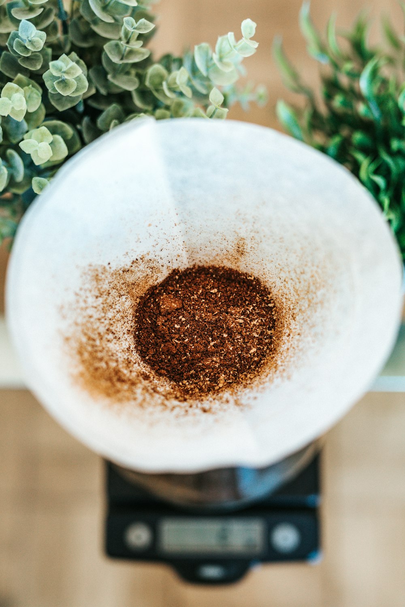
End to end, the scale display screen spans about 7.8 cm.
